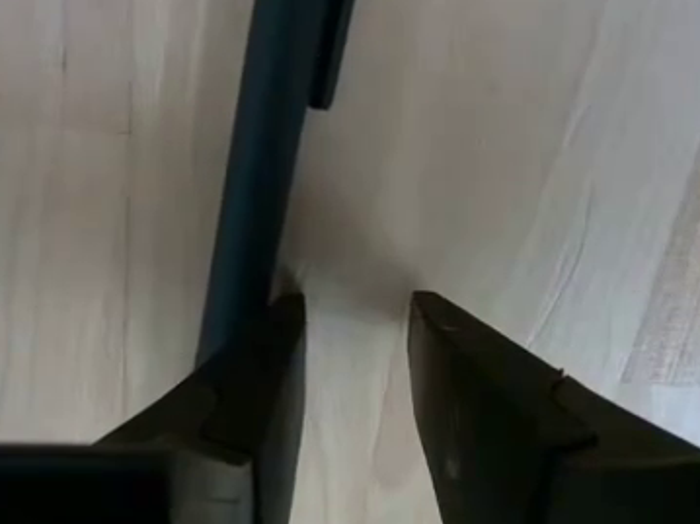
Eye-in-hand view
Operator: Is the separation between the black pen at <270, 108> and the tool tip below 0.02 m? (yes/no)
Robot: No
